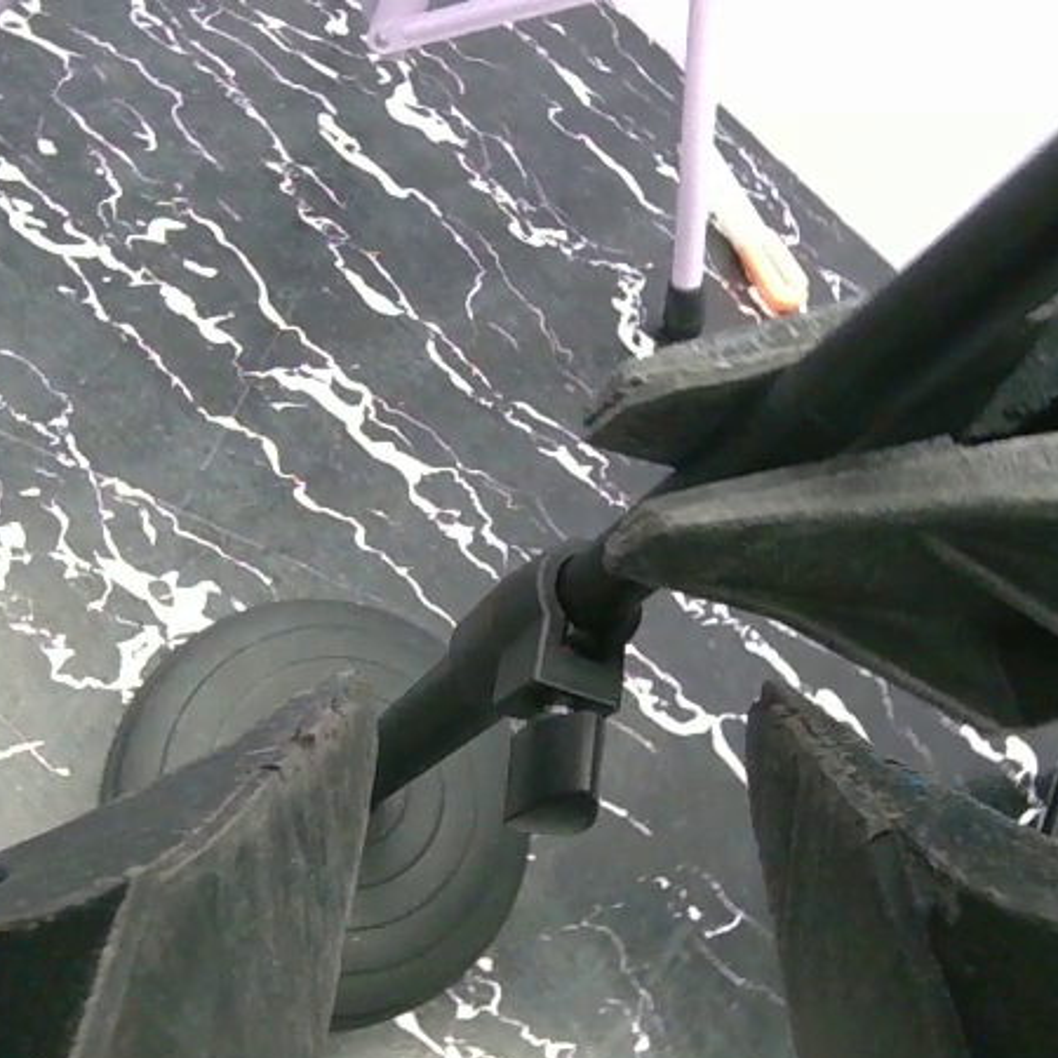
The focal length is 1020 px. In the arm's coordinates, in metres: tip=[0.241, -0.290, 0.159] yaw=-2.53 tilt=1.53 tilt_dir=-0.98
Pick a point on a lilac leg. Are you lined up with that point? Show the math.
Lilac leg: at (699, 83)
Going straight down, the gripper lands at: (557, 694)
Offset right in the picture ≈ 0.076 m
Offset up in the picture ≈ 0.311 m
Picture right, in the arm's axes = (cos(yaw), sin(yaw)) = (cos(-2.53), sin(-2.53)) = (-0.819, -0.574)
Picture up, in the arm's axes = (-sin(yaw), cos(yaw)) = (0.574, -0.819)
Move = offset right × picture right + offset up × picture up = 0.076 × (-0.819, -0.574) + 0.311 × (0.574, -0.819) = (0.116, -0.298) m
Target = tip + move = (0.241, -0.290) + (0.116, -0.298) = (0.357, -0.588) m
Length of the move = √(0.116² + (-0.298)²) = 0.320 m
Lined up (within 0.02 m)? 0.320 ≥ 0.02, so no
